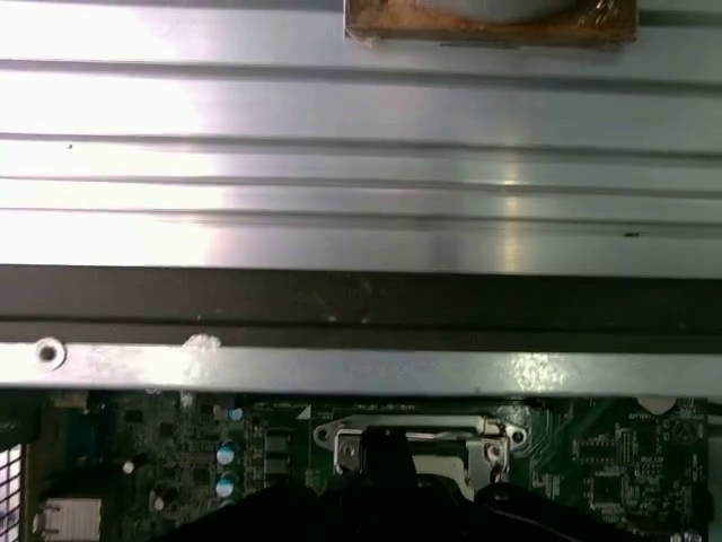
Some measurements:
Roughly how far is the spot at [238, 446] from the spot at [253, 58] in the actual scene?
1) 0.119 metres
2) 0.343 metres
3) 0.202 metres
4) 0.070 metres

3)

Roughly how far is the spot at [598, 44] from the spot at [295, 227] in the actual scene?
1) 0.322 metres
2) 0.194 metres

2)

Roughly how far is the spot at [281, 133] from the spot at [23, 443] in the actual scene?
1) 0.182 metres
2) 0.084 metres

1)

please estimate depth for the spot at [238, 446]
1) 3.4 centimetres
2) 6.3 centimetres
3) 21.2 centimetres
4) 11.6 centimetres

3)

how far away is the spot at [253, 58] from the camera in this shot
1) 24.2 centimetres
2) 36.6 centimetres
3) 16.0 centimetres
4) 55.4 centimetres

1)

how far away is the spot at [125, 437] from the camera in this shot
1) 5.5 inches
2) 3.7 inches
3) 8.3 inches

3)

